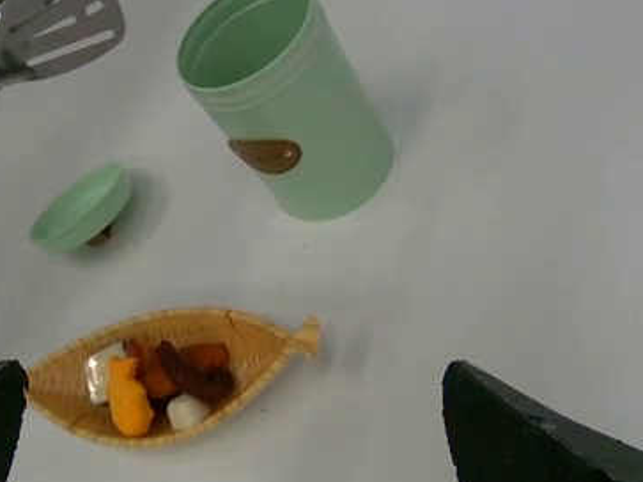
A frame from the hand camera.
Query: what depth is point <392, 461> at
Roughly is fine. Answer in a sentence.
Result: Point <392, 461> has a depth from the camera of 43cm.
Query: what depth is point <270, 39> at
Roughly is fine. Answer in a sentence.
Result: Point <270, 39> has a depth from the camera of 51cm.
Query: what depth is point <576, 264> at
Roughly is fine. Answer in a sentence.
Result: Point <576, 264> has a depth from the camera of 45cm.
